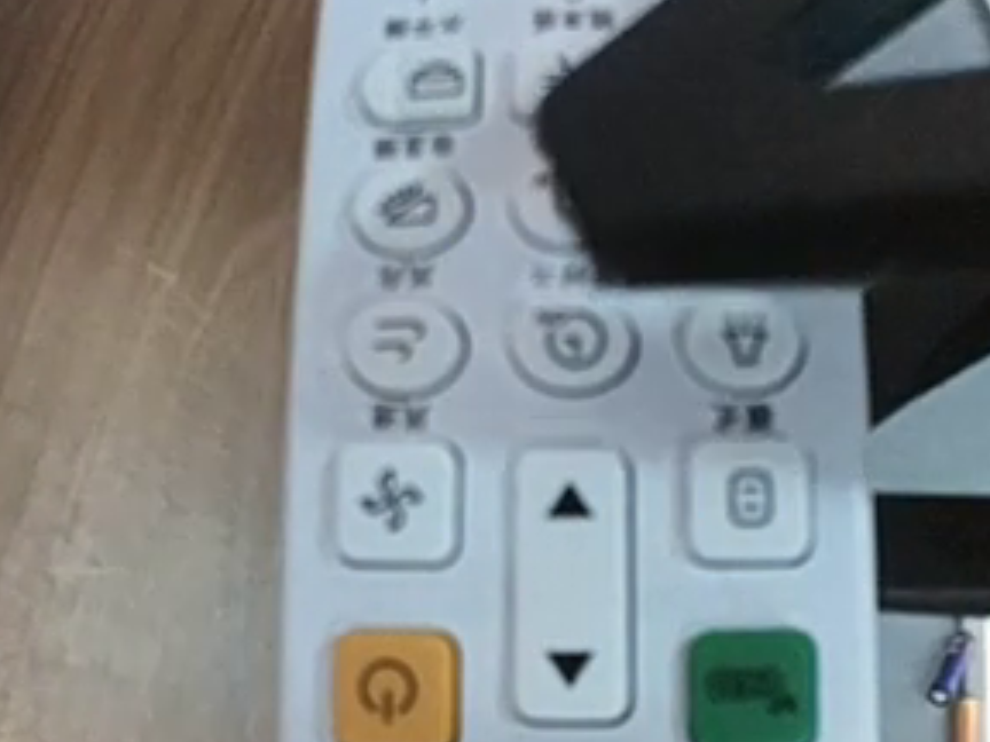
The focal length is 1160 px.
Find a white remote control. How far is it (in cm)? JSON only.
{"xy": [565, 568], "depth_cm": 8.3}
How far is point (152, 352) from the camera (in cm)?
23.2
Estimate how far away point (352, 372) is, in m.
0.088
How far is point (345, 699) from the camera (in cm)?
8.3
